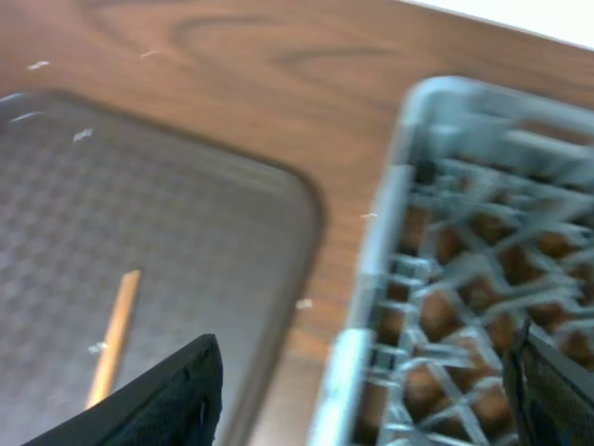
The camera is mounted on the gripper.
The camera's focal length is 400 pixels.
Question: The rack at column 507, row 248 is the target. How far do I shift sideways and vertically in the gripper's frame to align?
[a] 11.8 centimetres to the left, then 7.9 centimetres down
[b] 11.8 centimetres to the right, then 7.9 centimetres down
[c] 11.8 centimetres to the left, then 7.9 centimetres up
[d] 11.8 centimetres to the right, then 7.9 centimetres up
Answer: [b]

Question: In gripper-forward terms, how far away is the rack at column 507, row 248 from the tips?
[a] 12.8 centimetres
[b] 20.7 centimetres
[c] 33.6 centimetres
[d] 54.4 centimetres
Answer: [b]

